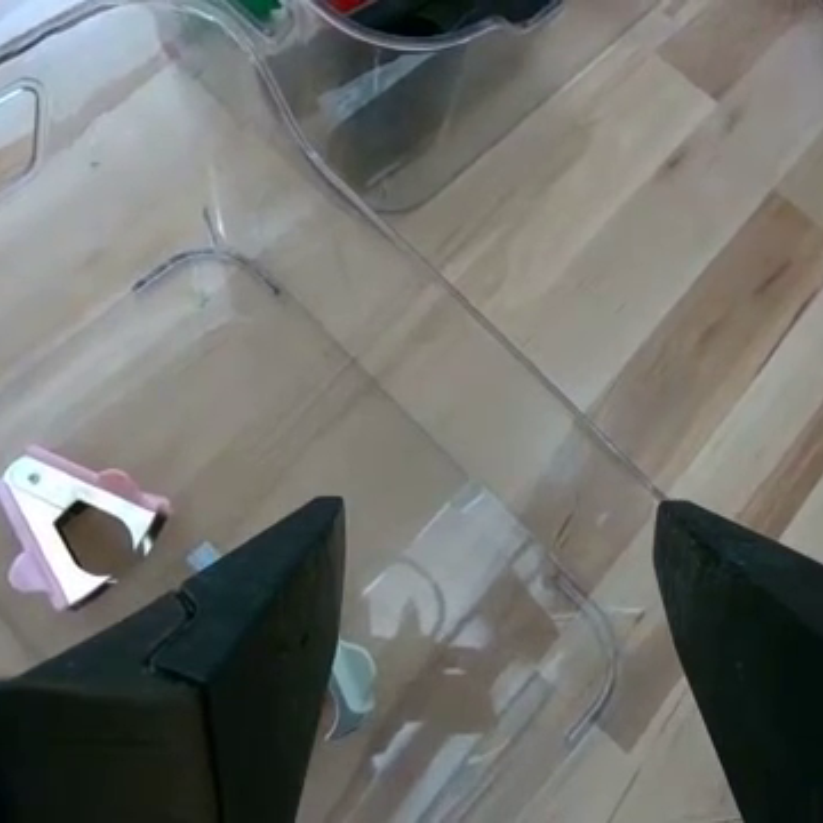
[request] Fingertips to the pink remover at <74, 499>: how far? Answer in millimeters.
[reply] 186 millimeters
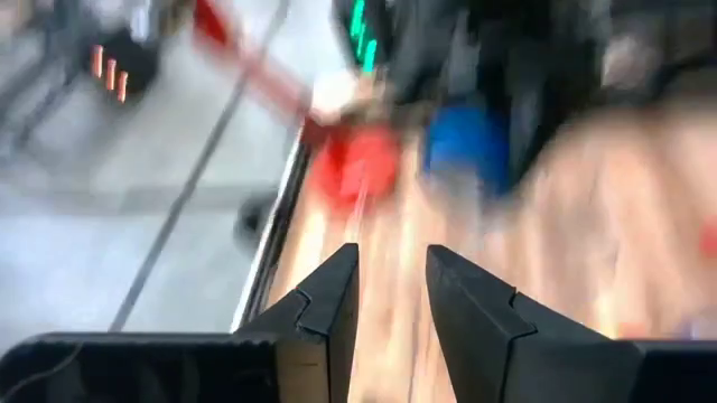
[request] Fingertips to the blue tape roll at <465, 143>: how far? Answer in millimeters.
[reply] 136 millimeters
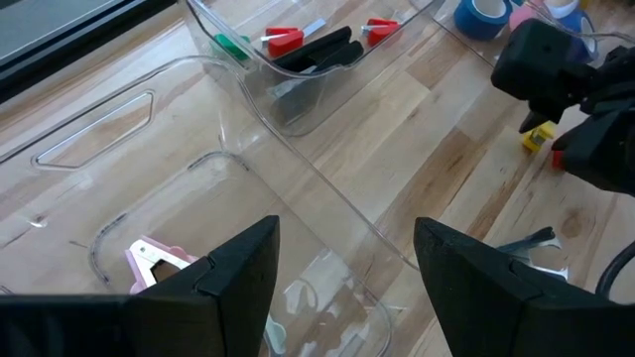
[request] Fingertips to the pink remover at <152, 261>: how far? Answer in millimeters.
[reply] 199 millimeters
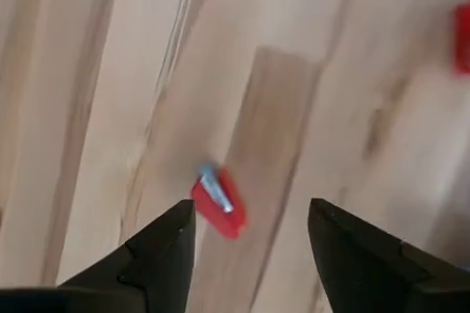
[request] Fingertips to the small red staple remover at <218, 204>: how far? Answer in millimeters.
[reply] 93 millimeters
